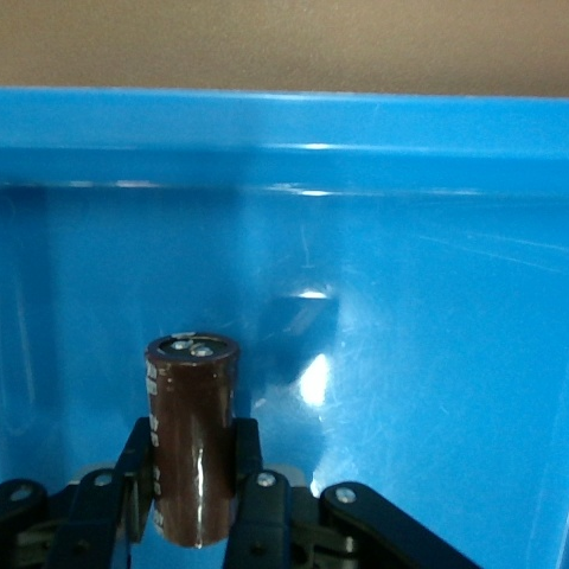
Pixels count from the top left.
Please tell me the depth of the brown electrolytic capacitor as seen from the camera. Use m. No need to be exact. Number only.

0.13

Is the breadth of the brown electrolytic capacitor smaller than 0.01 m? Answer yes or no.

No

Okay, and how long is the brown electrolytic capacitor? Use m. No need to be exact. Number only.

0.07

